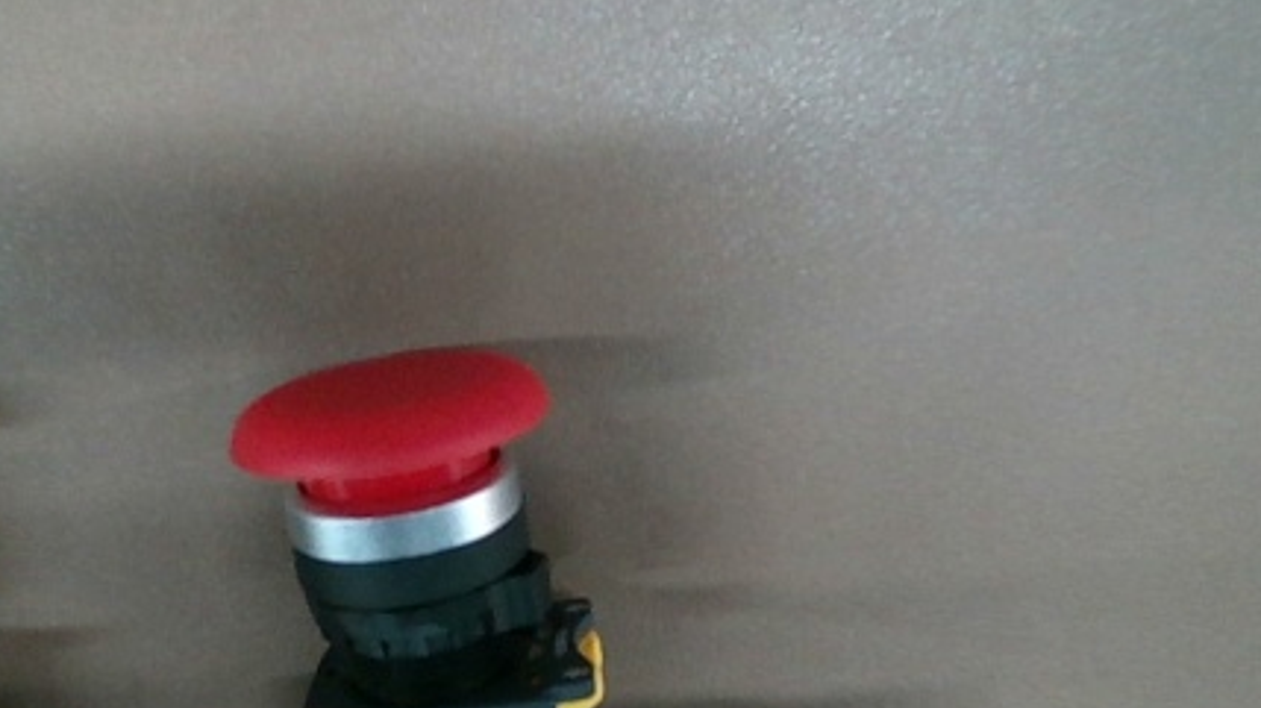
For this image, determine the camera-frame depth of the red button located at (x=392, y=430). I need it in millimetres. Depth: 139 mm.
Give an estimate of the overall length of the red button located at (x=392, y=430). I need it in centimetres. It comes to about 4.0 cm.
